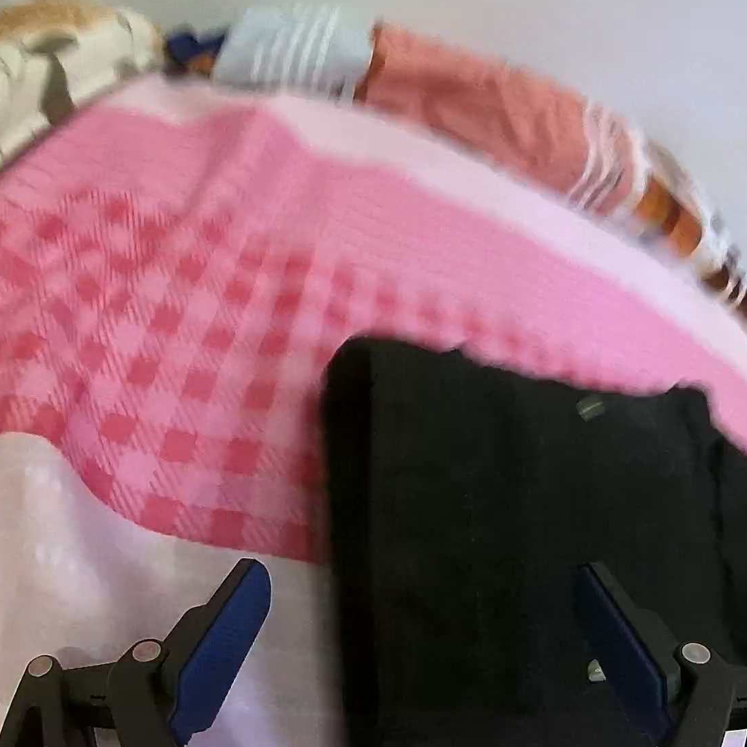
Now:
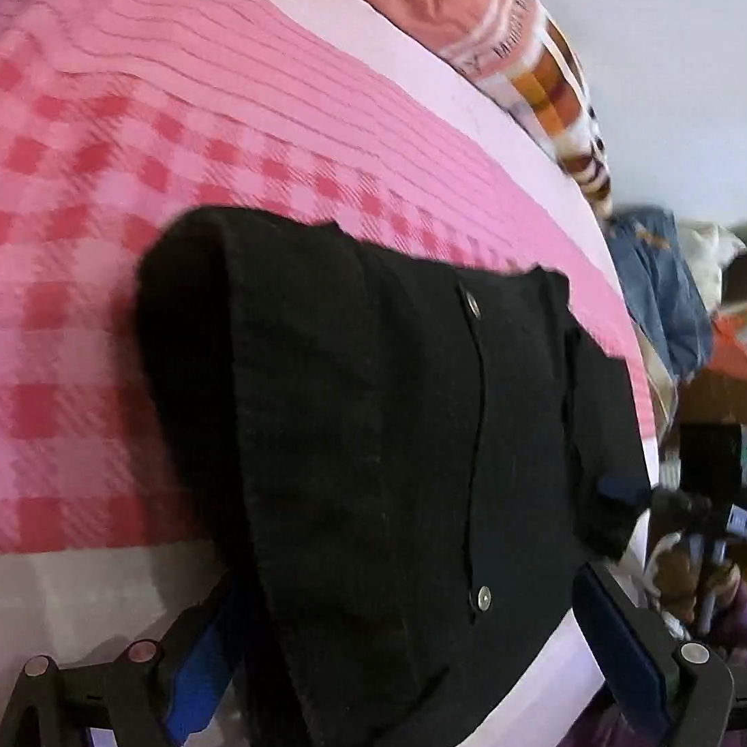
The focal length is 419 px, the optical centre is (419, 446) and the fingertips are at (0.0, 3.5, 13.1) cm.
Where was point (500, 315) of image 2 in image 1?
[627, 425]
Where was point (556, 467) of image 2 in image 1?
[700, 566]
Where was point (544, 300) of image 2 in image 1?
[684, 415]
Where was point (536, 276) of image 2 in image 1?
[674, 393]
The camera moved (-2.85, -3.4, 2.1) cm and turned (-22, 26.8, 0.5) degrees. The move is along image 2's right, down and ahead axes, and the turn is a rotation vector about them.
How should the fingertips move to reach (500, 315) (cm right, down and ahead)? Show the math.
Match in image 1: (627, 425)
Lens distortion: too large to triangulate
Depth by eye ~ 18.0 cm
Right of the camera ~ 3.7 cm
Down from the camera ~ -5.9 cm
Offset = (right, down, depth) - fingertips = (3.7, -5.9, 18.0) - (0.0, 3.5, 13.1) = (3.7, -9.4, 4.9) cm
Is that point where the fingertips would close? no
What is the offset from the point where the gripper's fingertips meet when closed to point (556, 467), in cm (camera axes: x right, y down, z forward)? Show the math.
Match in image 1: (700, 566)
Lens distortion: too large to triangulate
Depth by eye ~ 25.4 cm
Right of the camera ~ 8.7 cm
Down from the camera ~ 1.3 cm
Offset = (right, down, depth) - fingertips = (8.7, 1.3, 25.4) - (0.0, 3.5, 13.1) = (8.7, -2.2, 12.3) cm
Is that point where the fingertips would close? no
